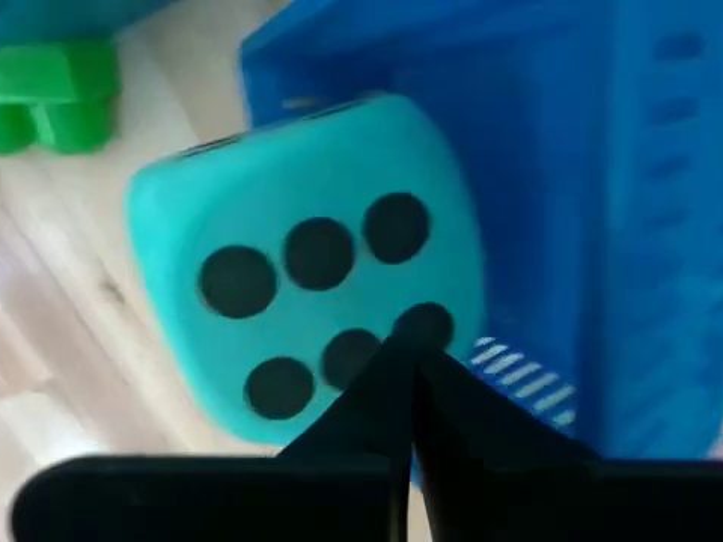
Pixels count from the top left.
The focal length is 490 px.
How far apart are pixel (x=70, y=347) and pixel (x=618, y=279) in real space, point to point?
24.9 cm
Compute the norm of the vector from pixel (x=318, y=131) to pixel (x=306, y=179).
1.0 cm
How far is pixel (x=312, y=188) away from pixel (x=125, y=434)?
21.6 cm
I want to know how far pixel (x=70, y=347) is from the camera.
24.0 cm
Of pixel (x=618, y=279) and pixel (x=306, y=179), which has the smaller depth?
pixel (x=618, y=279)
